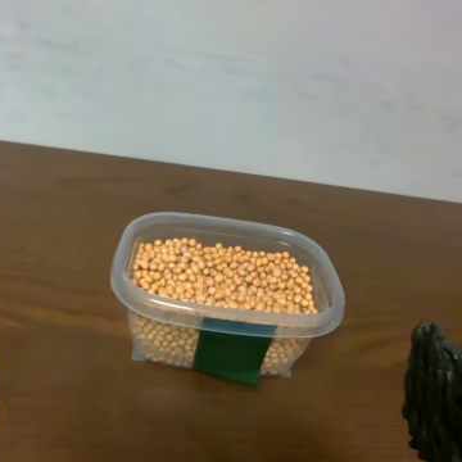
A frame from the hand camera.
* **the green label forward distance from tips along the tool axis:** 15 cm.
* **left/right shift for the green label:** Right: 3 cm.
